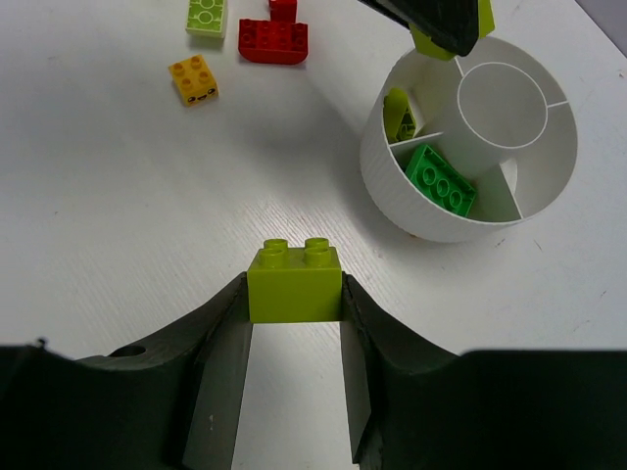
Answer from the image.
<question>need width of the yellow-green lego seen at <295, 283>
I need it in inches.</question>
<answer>1.2in.</answer>
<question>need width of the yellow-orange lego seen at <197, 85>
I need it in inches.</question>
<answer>1.2in.</answer>
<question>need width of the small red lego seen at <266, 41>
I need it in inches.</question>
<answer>1.4in.</answer>
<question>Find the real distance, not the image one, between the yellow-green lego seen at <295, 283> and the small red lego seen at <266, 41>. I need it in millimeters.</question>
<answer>295mm.</answer>
